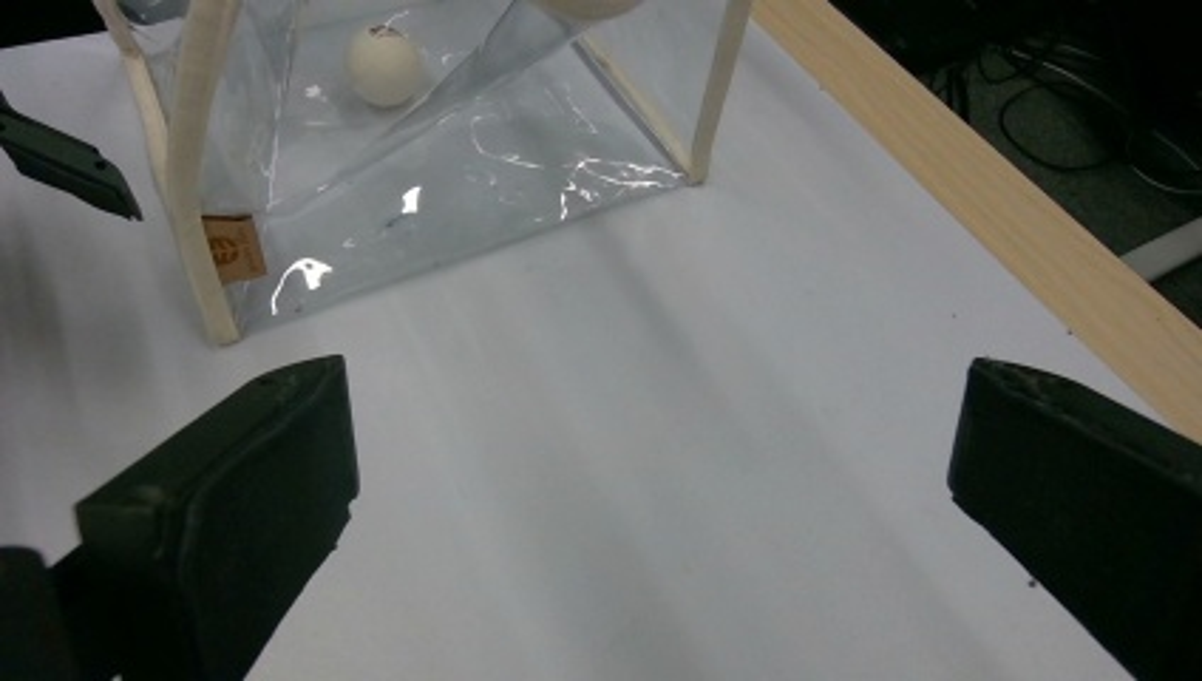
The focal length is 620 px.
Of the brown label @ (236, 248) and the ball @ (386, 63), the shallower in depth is the brown label.
